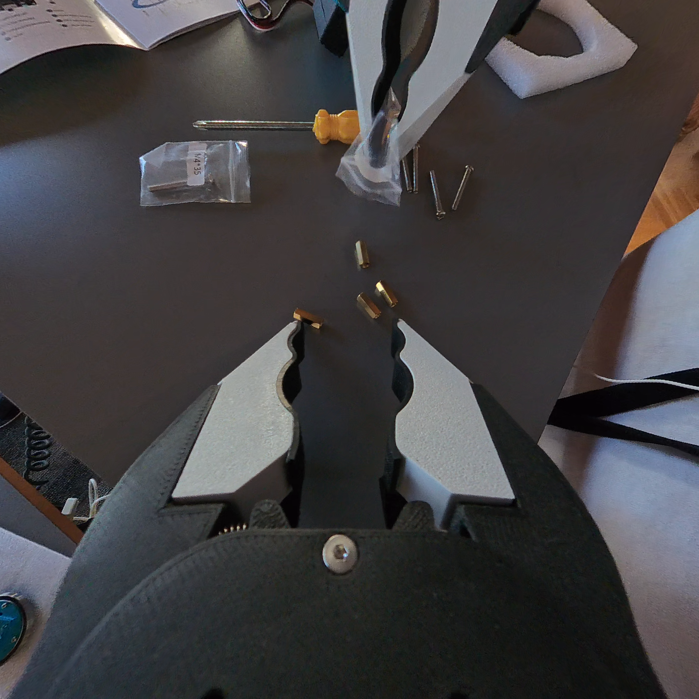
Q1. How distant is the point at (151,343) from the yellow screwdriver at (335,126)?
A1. about 17.0cm

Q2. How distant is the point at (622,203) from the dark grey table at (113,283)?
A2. about 32.5cm

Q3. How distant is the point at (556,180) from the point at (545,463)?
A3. about 22.3cm

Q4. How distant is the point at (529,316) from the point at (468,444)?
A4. about 13.2cm

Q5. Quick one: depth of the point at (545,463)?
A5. about 6.9cm

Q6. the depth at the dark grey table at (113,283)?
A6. about 15.4cm

